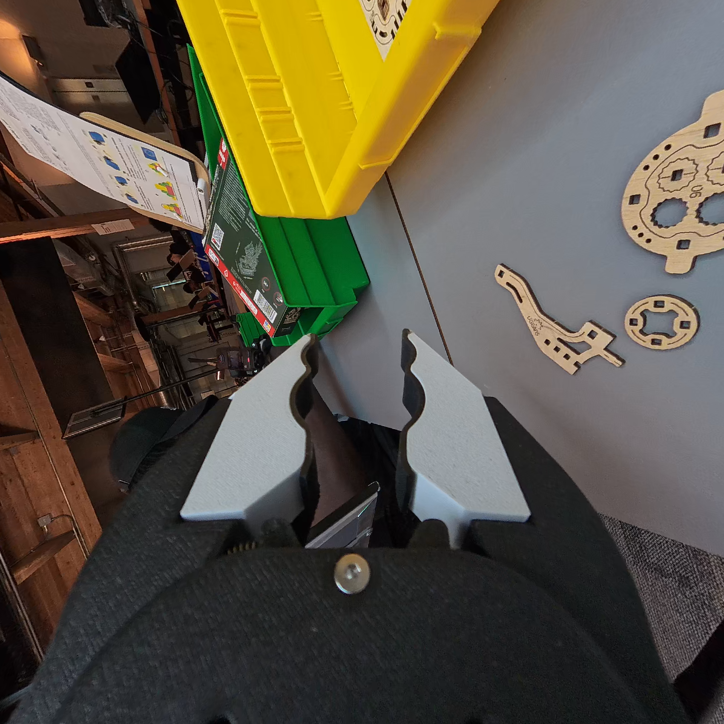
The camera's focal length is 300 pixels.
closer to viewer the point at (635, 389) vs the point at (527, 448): the point at (527, 448)
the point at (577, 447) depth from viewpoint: 17.5 cm
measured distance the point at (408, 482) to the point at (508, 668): 3.4 cm
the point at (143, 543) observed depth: 5.8 cm
